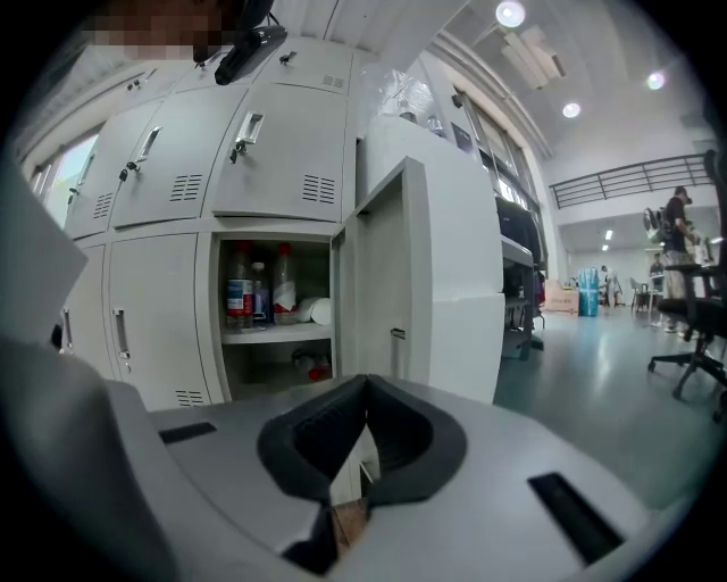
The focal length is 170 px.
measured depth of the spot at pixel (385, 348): 6.7 inches.
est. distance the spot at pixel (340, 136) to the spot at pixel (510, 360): 63.9 inches.
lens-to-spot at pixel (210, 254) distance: 10.1 inches.
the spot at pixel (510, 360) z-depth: 40.0 inches.
